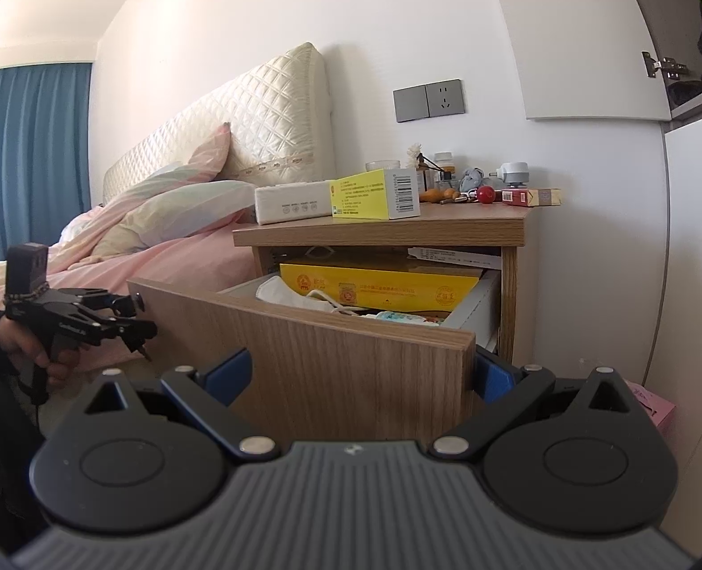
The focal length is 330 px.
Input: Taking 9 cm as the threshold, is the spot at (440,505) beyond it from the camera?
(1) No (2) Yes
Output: (1) No
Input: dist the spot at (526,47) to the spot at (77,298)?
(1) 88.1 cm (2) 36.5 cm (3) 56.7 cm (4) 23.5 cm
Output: (1) 88.1 cm
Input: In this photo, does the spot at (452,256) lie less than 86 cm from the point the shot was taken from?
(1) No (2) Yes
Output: (2) Yes
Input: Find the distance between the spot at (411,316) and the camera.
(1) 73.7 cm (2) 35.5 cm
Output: (2) 35.5 cm
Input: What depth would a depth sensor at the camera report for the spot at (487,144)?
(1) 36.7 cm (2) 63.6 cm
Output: (2) 63.6 cm
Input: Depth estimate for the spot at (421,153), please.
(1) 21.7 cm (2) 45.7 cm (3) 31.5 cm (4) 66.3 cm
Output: (4) 66.3 cm
